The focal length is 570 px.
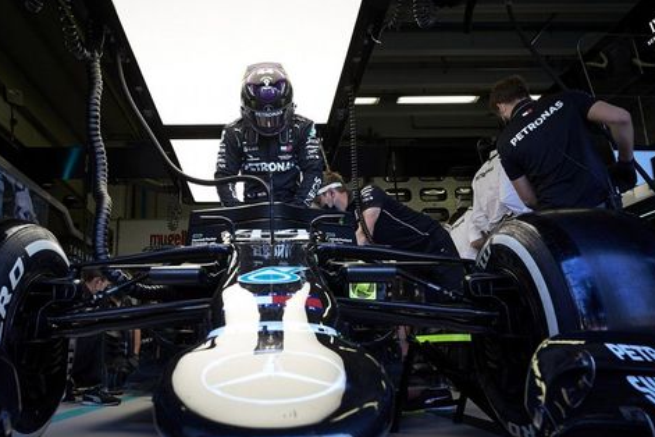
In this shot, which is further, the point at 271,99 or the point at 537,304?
the point at 271,99

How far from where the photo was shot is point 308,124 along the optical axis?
3025 millimetres

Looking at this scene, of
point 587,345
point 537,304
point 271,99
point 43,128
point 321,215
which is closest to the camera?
point 587,345

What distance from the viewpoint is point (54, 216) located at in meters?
7.27

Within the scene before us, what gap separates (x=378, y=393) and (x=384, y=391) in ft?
0.06

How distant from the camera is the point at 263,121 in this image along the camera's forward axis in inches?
108

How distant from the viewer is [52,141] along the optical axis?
956 centimetres

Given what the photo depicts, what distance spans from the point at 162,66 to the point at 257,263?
249 cm

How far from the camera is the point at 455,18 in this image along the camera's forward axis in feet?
24.0

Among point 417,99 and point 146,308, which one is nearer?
point 146,308

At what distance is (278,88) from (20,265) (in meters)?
1.63

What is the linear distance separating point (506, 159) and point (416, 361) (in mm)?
1705

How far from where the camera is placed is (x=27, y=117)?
849 centimetres

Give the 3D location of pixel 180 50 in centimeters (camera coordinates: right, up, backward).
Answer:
(-88, 100, -336)

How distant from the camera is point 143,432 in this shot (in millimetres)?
2237

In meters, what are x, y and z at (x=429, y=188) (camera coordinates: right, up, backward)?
(1.69, 0.50, -9.86)

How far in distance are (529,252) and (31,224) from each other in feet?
4.22

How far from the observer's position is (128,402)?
3.48 metres

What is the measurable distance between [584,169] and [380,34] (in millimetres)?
1190

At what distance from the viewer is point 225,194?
2.59 m

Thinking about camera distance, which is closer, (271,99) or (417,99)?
(271,99)

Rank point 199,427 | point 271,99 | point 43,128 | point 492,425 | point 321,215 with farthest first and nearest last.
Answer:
point 43,128 → point 271,99 → point 492,425 → point 321,215 → point 199,427

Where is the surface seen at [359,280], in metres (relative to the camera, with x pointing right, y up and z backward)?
(0.08, -0.16, -1.48)
